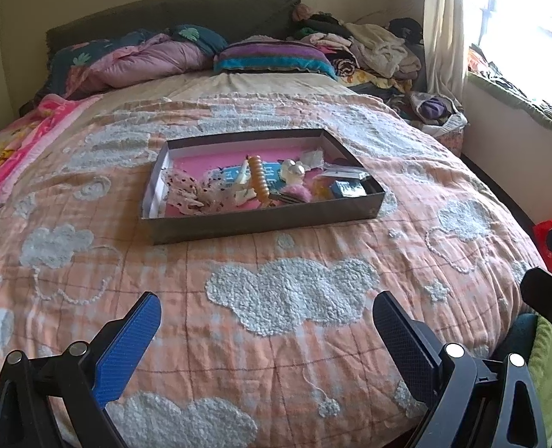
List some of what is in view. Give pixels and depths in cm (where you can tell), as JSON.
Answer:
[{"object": "blue printed card", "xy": [234, 174]}, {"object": "small blue box", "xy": [346, 188], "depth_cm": 31.5}, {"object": "pearly round ornament", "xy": [293, 170], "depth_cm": 35.5}, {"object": "pink floor", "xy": [198, 165], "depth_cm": 41.9}]

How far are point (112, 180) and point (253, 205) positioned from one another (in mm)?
253

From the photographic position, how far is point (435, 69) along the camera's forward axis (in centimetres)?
135.5

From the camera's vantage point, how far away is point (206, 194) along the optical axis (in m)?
0.312

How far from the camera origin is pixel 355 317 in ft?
0.773

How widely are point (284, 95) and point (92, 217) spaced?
0.670 metres

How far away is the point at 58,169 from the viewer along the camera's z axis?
0.420 meters

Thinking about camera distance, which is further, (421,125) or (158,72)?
(421,125)

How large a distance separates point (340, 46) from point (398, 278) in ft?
5.585

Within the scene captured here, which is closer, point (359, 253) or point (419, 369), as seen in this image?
point (419, 369)

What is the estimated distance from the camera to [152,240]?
0.279 metres

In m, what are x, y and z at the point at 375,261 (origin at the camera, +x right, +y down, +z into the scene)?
(0.117, 0.043, 0.287)

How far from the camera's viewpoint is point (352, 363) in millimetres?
204

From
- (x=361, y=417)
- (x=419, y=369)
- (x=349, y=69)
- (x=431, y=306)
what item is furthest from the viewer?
(x=349, y=69)

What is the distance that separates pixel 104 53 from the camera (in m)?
0.869

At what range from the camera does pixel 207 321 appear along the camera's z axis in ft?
0.737

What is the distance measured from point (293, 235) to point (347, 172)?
0.392 ft

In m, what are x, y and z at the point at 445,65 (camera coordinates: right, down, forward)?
(1.209, -1.109, 1.287)
